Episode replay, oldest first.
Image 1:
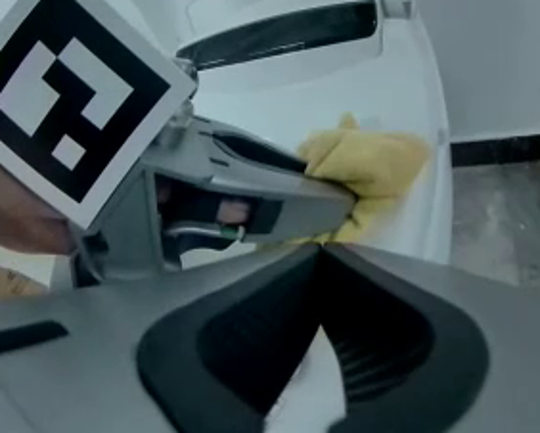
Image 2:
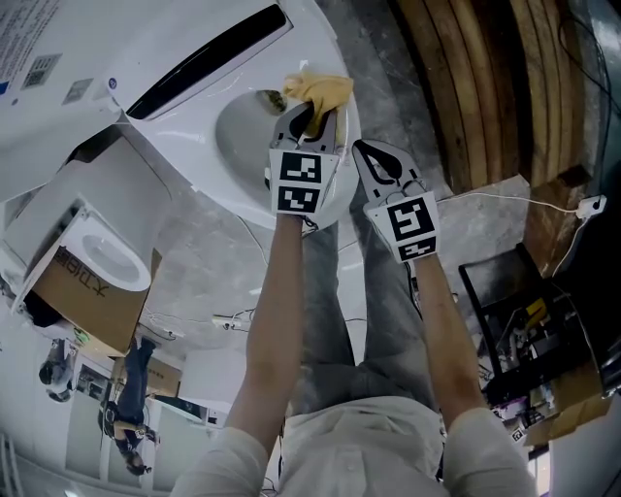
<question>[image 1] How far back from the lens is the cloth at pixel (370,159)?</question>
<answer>15.9cm.</answer>
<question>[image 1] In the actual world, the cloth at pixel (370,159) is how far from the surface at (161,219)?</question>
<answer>11.4cm.</answer>
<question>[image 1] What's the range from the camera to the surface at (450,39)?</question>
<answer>37.7cm.</answer>
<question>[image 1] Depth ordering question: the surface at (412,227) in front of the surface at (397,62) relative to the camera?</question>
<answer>Yes.</answer>
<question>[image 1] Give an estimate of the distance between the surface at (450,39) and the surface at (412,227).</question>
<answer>43.6cm.</answer>
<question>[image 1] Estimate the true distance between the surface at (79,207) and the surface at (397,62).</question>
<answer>25.1cm.</answer>
